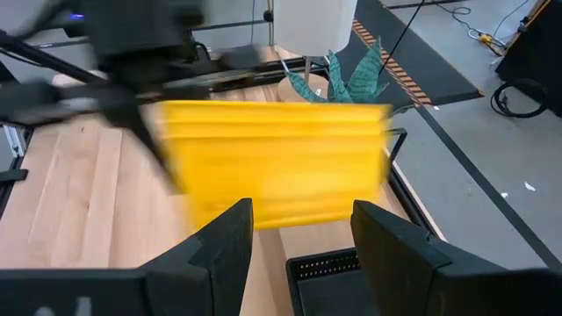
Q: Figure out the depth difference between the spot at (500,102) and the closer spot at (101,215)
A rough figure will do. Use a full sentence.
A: The range offset of the spot at (500,102) beyond the spot at (101,215) is 1563 mm.
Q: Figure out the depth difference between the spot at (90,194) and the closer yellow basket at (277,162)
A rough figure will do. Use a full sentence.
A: The range offset of the spot at (90,194) beyond the yellow basket at (277,162) is 373 mm.
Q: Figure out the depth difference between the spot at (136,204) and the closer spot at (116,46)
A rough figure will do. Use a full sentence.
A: The range offset of the spot at (136,204) beyond the spot at (116,46) is 362 mm.
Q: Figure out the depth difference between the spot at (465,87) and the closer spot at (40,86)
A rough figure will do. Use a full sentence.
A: The range offset of the spot at (465,87) beyond the spot at (40,86) is 2130 mm.
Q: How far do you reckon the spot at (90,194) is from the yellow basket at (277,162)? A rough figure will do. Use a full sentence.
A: A string stretched from the spot at (90,194) to the yellow basket at (277,162) would measure 525 mm.
